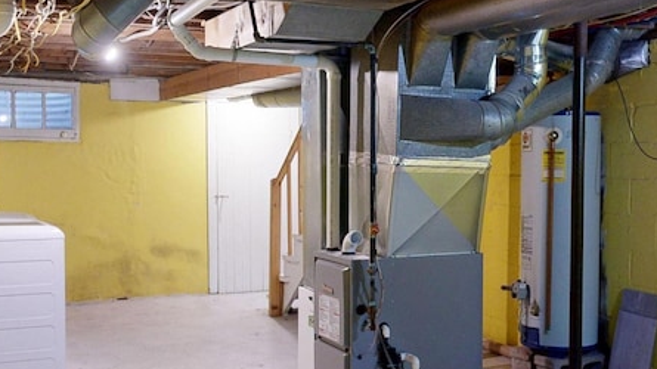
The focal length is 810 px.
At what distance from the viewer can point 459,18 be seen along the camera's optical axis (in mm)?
3111

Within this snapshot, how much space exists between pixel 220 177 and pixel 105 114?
1.14 metres

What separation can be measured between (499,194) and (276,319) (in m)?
2.09

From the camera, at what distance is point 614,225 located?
175 inches

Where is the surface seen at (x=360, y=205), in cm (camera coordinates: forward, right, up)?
(366, 15, -10)

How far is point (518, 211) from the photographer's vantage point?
16.6 feet

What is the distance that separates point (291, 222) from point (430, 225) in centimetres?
339

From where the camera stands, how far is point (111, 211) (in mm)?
7173

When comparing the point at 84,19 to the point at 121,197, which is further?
the point at 121,197

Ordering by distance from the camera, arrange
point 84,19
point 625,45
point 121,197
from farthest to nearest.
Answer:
point 121,197 → point 625,45 → point 84,19

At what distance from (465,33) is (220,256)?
4591mm

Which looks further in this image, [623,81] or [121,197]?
[121,197]

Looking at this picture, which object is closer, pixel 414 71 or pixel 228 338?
pixel 414 71

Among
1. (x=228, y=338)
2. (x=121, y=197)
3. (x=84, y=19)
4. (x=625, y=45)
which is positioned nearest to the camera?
(x=84, y=19)

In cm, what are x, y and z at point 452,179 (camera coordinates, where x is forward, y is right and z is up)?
(356, 55, 2)

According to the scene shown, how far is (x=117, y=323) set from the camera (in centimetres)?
611

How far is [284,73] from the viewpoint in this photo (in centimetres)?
520

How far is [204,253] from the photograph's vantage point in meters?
7.47

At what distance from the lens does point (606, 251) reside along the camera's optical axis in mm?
4502

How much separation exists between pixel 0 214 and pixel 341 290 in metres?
3.15

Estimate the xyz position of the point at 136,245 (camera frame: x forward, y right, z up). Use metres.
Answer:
(7.25, -1.70, -0.54)

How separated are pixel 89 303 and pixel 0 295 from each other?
9.10 ft

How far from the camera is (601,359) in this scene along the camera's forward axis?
14.2 ft
